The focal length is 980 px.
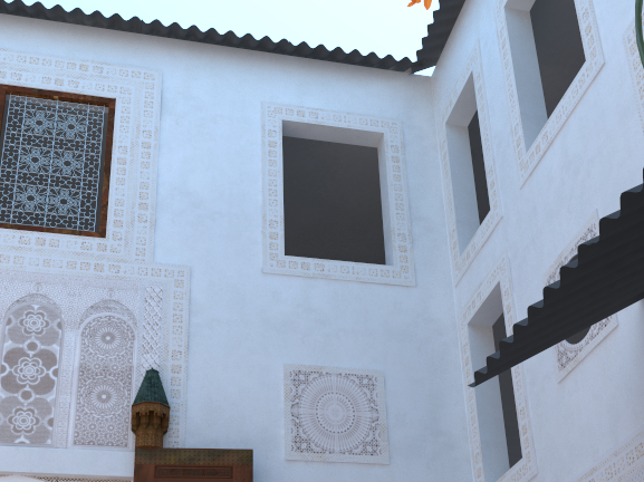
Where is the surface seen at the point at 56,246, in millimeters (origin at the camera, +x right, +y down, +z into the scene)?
(-1415, 33, 5306)

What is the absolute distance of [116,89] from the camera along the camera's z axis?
235 inches

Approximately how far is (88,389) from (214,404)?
63 centimetres

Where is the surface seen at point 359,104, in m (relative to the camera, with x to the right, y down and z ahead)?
(0.24, -0.85, 6.36)

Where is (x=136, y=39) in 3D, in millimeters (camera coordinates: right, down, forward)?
(-1127, -1212, 6229)

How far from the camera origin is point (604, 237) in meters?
2.53

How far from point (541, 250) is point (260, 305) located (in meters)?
1.62

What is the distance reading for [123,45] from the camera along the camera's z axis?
6.18 metres

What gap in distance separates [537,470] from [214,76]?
3208 millimetres

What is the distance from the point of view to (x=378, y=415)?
17.0 ft

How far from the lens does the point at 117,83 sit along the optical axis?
6.00m

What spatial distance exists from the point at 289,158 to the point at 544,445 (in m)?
3.58

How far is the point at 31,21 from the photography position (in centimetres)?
612

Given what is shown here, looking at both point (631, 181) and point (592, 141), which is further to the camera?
point (592, 141)

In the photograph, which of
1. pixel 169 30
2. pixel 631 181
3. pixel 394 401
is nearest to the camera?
pixel 631 181

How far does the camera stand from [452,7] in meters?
6.22

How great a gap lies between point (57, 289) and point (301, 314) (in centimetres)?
130

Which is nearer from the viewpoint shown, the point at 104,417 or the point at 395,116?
the point at 104,417

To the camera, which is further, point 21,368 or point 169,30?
point 169,30

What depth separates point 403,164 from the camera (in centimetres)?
616

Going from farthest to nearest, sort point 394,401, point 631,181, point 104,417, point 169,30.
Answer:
point 169,30, point 394,401, point 104,417, point 631,181

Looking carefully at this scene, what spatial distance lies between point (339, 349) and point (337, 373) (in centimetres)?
15

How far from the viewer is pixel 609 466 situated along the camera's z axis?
3704 mm
